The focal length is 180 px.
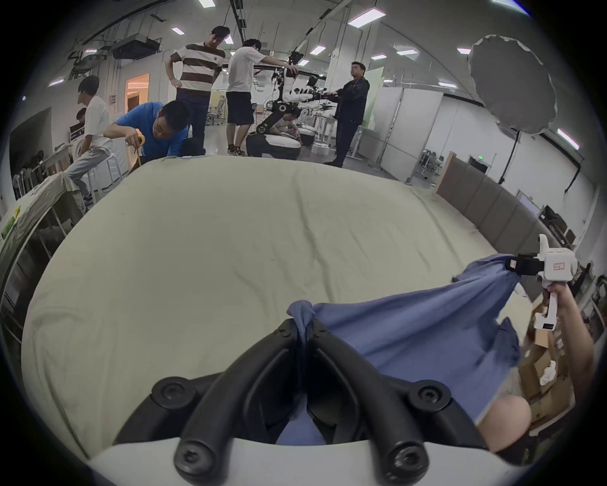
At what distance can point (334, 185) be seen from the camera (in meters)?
0.70

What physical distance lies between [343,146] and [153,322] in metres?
2.67

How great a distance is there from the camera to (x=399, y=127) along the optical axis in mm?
2552

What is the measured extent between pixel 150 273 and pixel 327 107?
13.707 feet

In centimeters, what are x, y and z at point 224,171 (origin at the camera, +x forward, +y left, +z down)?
(62.0, 30.7, -27.9)

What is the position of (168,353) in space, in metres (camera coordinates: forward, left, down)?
(0.165, 0.181, 0.146)

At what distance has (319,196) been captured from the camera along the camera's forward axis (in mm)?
582

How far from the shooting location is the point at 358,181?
825 millimetres

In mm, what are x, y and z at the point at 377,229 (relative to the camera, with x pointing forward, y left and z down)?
(500, -216, -42)

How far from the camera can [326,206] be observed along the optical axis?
54.3cm

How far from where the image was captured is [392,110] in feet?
8.53

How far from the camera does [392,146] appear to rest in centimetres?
281.7

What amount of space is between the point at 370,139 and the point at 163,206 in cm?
424.9

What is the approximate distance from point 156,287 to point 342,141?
102.48 inches

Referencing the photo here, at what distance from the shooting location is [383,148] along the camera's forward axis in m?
3.07

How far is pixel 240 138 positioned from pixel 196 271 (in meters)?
2.26

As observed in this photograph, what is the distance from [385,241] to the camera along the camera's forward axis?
0.46 meters

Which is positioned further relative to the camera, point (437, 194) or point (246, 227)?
point (437, 194)

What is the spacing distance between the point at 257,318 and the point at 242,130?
7.670 feet

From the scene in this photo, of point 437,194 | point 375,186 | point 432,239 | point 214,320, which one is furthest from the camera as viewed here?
point 437,194

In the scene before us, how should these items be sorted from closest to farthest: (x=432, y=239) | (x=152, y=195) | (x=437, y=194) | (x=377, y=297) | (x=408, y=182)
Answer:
1. (x=377, y=297)
2. (x=152, y=195)
3. (x=432, y=239)
4. (x=437, y=194)
5. (x=408, y=182)

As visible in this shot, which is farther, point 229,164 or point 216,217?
point 229,164

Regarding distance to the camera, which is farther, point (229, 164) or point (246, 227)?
point (229, 164)
